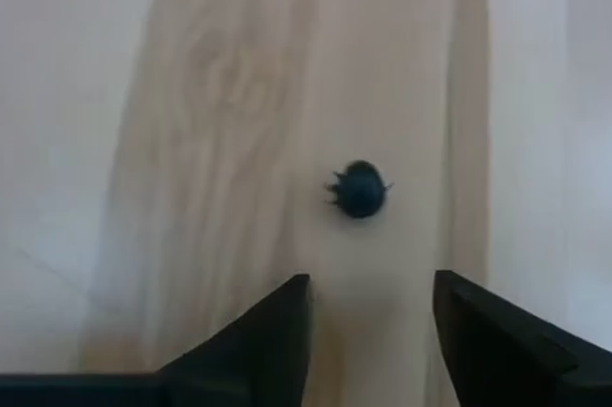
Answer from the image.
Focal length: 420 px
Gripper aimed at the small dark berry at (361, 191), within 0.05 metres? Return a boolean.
true
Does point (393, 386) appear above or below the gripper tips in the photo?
below
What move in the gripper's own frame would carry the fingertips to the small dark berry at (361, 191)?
0.002 metres left, 0.022 metres up and 0.015 metres forward
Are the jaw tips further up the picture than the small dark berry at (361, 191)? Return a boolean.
false
